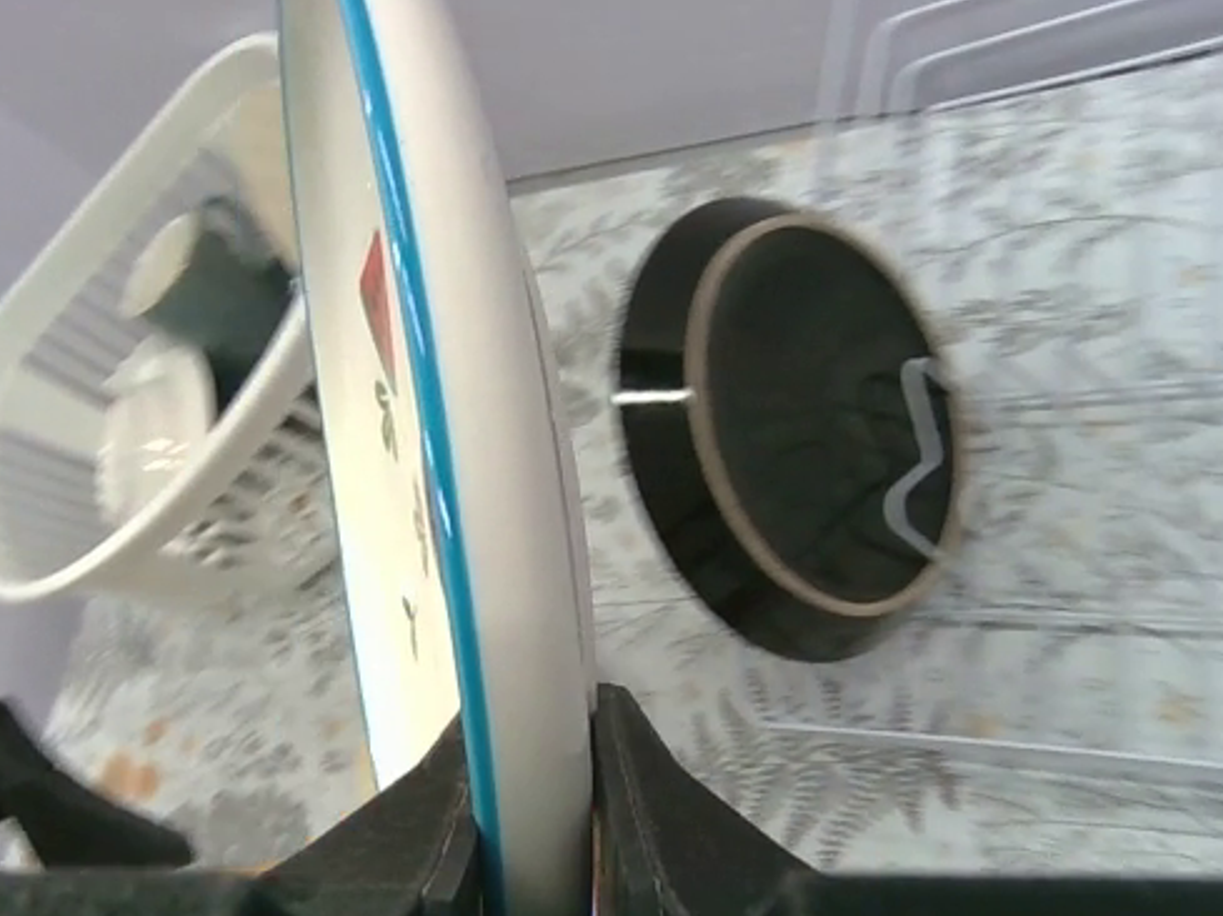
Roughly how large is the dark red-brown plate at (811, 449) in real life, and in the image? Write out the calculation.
Actual size ≈ 19.2 cm
Edges: (714, 204), (862, 648)
Size in pixels = sqrt((862 - 714)^2 + (648 - 204)^2) = 468 px
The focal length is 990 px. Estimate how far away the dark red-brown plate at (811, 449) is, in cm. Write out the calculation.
Distance from the camera = focal length * actual size / size in pixels = 990 * 19.2 / 468 = 40.6 cm
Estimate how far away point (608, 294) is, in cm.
64.2
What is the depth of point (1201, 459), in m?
0.425
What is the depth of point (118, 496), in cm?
74.1
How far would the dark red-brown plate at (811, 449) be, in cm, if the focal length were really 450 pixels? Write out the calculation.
Distance from the camera = focal length * actual size / size in pixels = 450 * 19.2 / 468 = 18.5 cm
